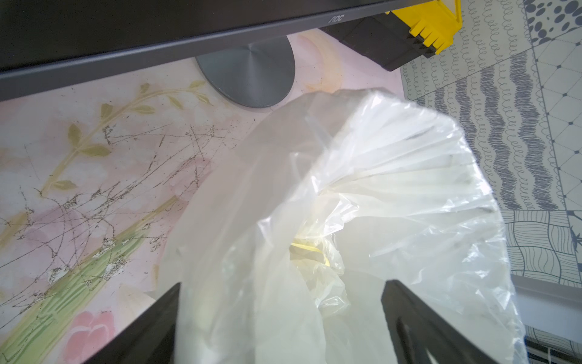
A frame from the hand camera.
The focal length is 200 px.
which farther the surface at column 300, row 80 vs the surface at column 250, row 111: The surface at column 300, row 80
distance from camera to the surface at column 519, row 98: 0.50 m
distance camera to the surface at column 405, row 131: 0.13 m
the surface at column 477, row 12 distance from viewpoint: 0.55 m
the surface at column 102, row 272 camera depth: 0.26 m
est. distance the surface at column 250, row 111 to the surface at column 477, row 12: 0.69 m
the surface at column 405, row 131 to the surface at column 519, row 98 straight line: 0.64 m
